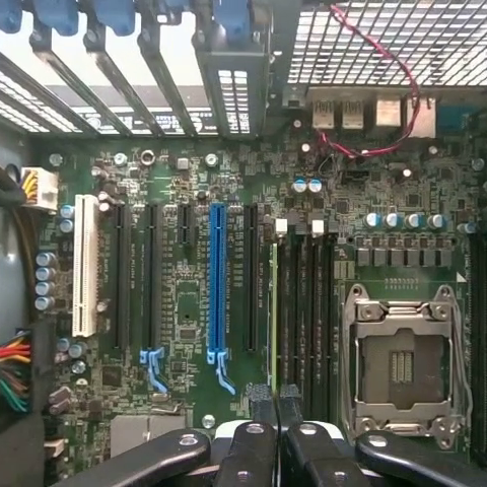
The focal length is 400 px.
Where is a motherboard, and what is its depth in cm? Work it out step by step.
Position in the image: (215, 268)
Endpoints: (40, 306), (473, 283)
Apparent span = √((473 - 40)² + (306 - 283)²) = 434 px
True span ≈ 27.1 cm
Distance from the camera = focal length × true span / apparent span = 400 × 27.1 / 434 = 25.0 cm
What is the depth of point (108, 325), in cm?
25.1
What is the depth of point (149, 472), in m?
0.08
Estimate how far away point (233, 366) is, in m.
0.25
